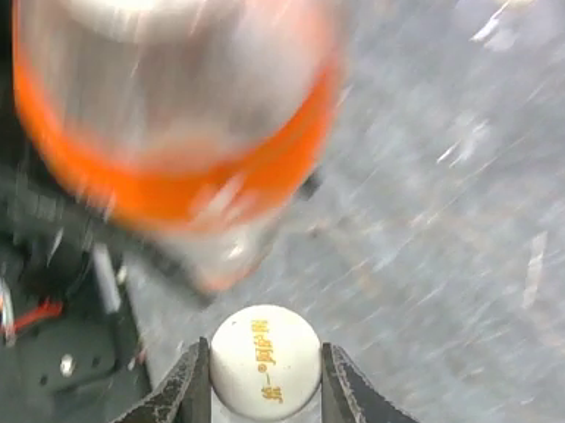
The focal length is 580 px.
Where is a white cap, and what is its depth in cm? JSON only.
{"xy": [264, 350], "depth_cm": 14.4}
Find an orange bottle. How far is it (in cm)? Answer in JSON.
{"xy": [179, 56], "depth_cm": 8.2}
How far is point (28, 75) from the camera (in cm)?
9.5
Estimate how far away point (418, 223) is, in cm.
47.9
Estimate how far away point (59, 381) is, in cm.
42.1
